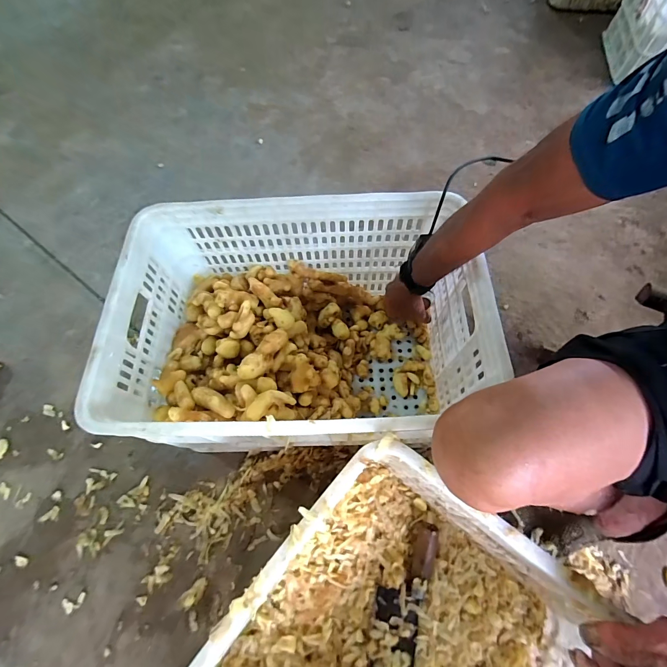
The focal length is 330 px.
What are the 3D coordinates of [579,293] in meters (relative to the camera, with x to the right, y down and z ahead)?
(0.565, -0.093, 0.761)

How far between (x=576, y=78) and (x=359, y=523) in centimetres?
148.9

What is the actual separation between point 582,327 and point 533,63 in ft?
3.316

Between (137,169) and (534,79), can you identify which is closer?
(137,169)

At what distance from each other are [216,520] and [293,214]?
54.6 centimetres

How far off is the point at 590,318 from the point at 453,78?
90.4 cm

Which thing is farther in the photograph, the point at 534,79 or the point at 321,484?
the point at 534,79

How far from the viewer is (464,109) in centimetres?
103.2

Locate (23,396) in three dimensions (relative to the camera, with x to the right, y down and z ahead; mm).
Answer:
(-663, 134, 707)

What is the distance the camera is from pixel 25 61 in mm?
1211

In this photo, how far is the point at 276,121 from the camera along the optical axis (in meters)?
1.051

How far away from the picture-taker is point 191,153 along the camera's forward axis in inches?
40.24

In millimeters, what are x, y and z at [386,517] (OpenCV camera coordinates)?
(79, 271, 488)

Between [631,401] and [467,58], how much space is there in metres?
1.354

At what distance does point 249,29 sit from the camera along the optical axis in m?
1.189

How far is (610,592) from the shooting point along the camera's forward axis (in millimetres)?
526

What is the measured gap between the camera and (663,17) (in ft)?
3.055

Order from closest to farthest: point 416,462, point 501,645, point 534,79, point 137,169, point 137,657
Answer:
1. point 416,462
2. point 501,645
3. point 137,657
4. point 137,169
5. point 534,79

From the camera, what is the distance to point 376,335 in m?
0.692

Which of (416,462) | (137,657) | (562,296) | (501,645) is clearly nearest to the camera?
(416,462)

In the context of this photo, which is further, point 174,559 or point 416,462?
point 174,559

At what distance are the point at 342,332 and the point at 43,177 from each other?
105.2cm

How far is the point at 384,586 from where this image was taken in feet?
1.539
